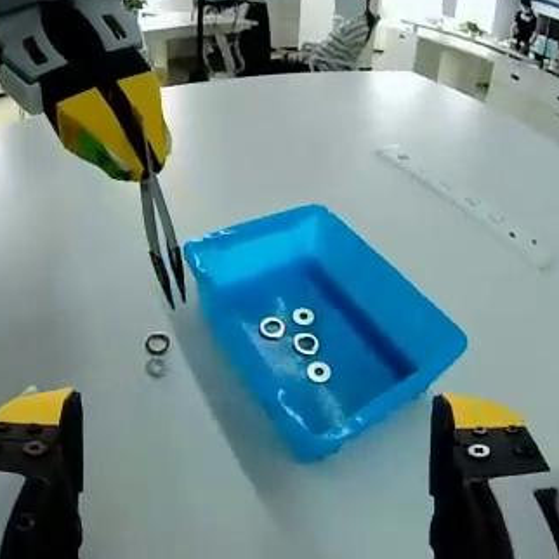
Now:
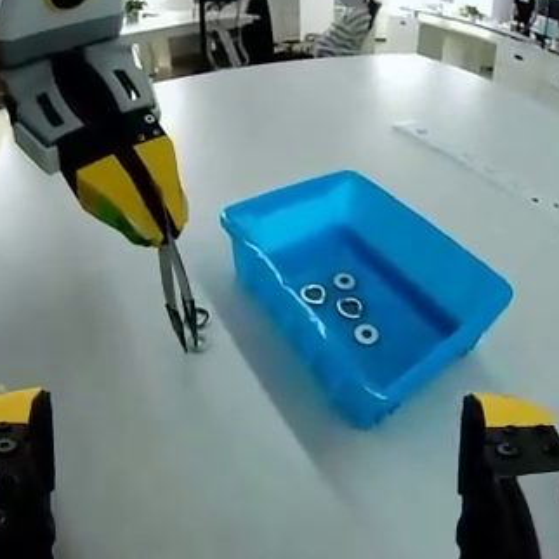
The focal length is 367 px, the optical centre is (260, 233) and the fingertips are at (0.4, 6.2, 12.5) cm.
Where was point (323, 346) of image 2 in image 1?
[274, 382]
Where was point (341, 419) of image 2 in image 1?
[289, 454]
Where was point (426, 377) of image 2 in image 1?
[374, 419]
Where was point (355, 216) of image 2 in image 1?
[321, 250]
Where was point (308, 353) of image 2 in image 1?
[259, 388]
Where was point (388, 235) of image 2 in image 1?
[351, 272]
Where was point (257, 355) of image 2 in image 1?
[212, 384]
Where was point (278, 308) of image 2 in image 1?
[234, 341]
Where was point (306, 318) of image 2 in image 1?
[259, 353]
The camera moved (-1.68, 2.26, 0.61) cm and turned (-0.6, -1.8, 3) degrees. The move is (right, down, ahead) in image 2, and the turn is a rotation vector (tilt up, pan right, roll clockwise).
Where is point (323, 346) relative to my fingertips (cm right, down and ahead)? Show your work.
Same point in image 1: (274, 382)
Lens distortion: too large to triangulate
Estimated depth ≈ 17.6 cm
Right of the camera ≈ 3.2 cm
Down from the camera ≈ 5.6 cm
Offset = (right, down, depth) - fingertips = (3.2, 5.6, 17.6) - (0.4, 6.2, 12.5) = (2.8, -0.6, 5.1) cm
Between the fingers? no
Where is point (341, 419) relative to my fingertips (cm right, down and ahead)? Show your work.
Same point in image 1: (289, 454)
Lens distortion: too large to triangulate
Estimated depth ≈ 18.3 cm
Right of the camera ≈ 4.5 cm
Down from the camera ≈ 10.4 cm
Offset = (right, down, depth) - fingertips = (4.5, 10.4, 18.3) - (0.4, 6.2, 12.5) = (4.1, 4.2, 5.8) cm
Between the fingers? no
